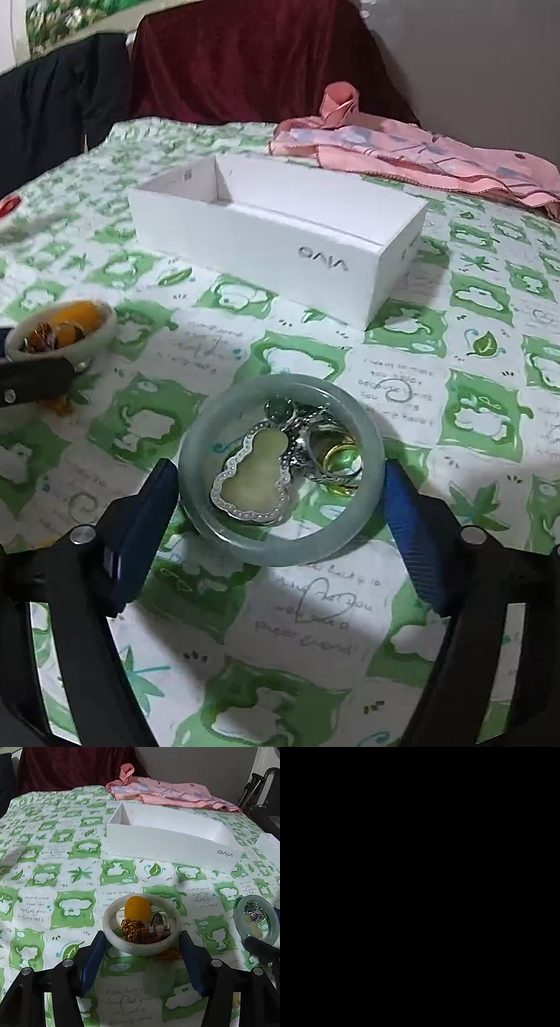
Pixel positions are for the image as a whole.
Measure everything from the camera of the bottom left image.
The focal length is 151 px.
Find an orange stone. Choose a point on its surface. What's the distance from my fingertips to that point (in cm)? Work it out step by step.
Where the fingertips would meet: at (142, 935), depth ≈ 13.1 cm
Orange stone: at (137, 909), depth ≈ 12.3 cm
Forward = object depth - fingertip depth = 12.3 - 13.1 = -0.8 cm
Right of the fingertips ≈ -0.4 cm
Down from the fingertips ≈ -2.3 cm
Distance = √(forward² + right² + down²) = √((-0.8)² + (-0.4)² + (-2.3)²) = 2.5 cm
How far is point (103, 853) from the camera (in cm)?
19.4
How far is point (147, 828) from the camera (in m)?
0.16
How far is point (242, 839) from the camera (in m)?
0.30
